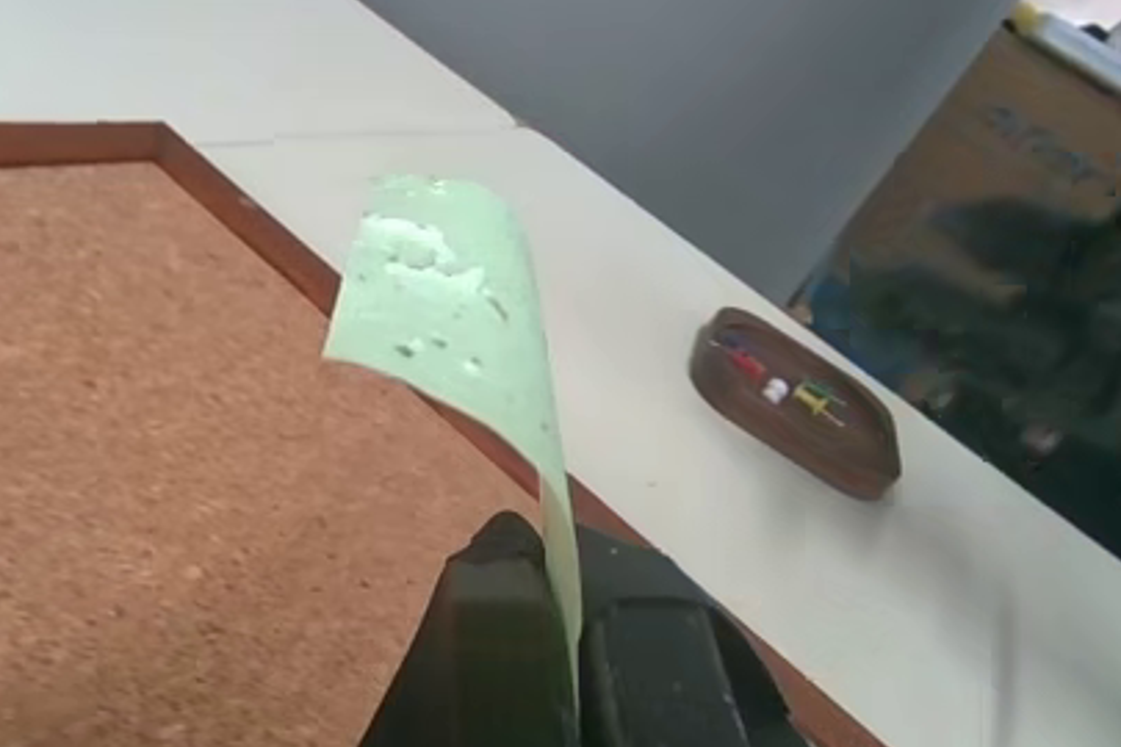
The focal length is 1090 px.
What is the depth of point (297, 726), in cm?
18.2
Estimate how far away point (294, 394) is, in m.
0.256
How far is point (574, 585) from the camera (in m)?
0.078
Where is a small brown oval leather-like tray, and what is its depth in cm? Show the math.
Pixel: (823, 421)
Edges: (698, 339), (898, 467)
Apparent span = √((898 - 698)² + (467 - 339)²) = 237 px
Actual span ≈ 9.2 cm
Depth = focal length · actual span / apparent span = 1090 · 9.2 / 237 = 42.3 cm
